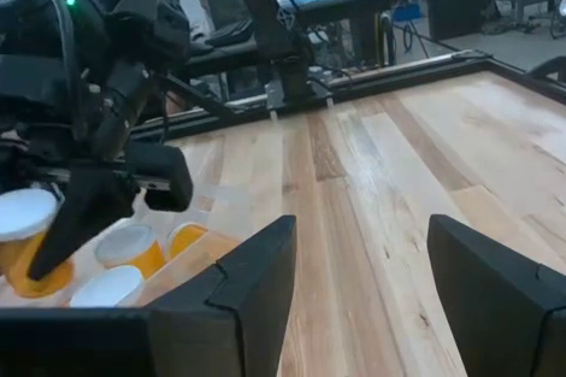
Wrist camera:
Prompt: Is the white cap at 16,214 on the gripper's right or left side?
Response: I'd say left.

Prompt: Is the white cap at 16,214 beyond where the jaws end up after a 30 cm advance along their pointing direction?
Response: nope

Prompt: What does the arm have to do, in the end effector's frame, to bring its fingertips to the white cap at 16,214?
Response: It's 21.6 cm left, 6.5 cm down and 13.1 cm forward in the gripper's frame.

